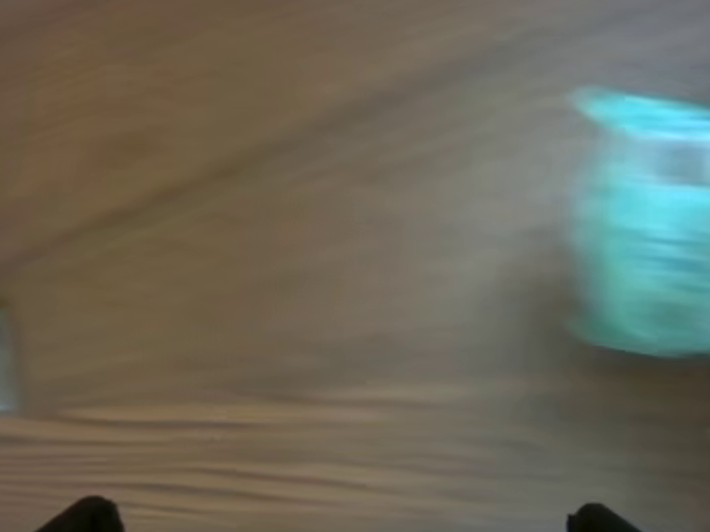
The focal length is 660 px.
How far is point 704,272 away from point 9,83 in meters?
0.30

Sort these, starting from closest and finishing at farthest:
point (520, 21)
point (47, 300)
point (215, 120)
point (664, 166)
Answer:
point (664, 166)
point (520, 21)
point (215, 120)
point (47, 300)

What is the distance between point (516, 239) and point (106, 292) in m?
0.19

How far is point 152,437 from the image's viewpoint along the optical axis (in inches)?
11.84

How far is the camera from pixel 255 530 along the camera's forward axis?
284 millimetres

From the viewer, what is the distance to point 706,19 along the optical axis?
201 mm

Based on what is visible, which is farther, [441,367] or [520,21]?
[441,367]

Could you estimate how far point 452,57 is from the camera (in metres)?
0.23

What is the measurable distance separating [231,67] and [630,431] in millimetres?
202

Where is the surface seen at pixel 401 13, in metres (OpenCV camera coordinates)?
(0.017, -0.090, 0.237)

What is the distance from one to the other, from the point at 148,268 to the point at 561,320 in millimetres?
176

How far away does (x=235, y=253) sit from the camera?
0.895ft

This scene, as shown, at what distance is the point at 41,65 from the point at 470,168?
20.5 cm

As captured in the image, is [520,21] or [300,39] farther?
[300,39]

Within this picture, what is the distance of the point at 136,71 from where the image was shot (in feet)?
0.93

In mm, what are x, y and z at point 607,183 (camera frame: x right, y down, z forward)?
(82, -27, 213)

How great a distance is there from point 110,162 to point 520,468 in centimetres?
21.5

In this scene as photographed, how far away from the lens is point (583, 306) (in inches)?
8.72

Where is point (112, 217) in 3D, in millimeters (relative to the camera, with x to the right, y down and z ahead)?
(-109, -22, 296)

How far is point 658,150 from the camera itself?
196 mm

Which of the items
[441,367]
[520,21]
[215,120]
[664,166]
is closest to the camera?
[664,166]

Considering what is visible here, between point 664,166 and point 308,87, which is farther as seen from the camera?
point 308,87

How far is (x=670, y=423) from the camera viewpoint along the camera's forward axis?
0.21 m
